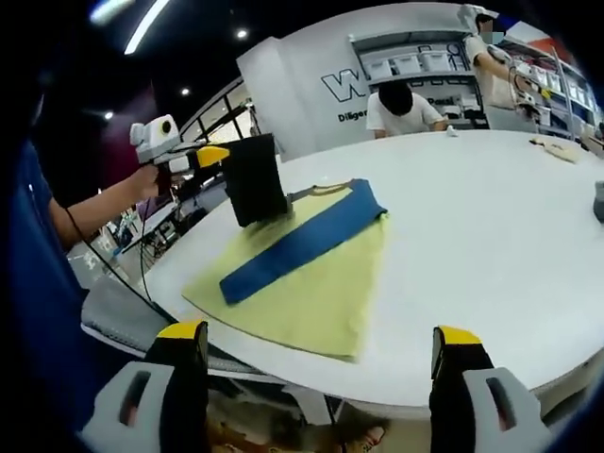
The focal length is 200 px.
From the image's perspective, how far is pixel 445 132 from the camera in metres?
0.807

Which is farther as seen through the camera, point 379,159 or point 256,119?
point 256,119

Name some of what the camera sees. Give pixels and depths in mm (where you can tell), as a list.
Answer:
- dark grey sleeve [255, 179]: 286 mm
- yellow shirt [311, 288]: 253 mm
- round white table [491, 236]

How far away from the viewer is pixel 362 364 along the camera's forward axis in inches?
5.71

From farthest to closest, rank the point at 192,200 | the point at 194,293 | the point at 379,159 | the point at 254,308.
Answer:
the point at 192,200, the point at 379,159, the point at 194,293, the point at 254,308

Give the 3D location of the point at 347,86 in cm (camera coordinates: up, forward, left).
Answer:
(216.9, 230.8, -52.6)

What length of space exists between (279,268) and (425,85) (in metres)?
2.796

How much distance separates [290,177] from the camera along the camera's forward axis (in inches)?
34.04

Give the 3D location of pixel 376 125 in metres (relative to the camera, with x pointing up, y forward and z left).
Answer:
(0.753, 1.181, -0.443)

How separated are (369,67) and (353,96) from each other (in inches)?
31.19

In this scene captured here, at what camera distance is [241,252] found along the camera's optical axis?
16.29 inches

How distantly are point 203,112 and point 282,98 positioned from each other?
267.1 centimetres

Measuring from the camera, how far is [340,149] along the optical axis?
1.123 meters

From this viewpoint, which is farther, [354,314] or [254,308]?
[254,308]

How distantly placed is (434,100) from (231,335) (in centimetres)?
289.0

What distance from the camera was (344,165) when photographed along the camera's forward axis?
0.739 meters

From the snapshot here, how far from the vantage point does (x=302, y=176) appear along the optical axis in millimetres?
798

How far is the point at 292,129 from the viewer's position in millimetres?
2757
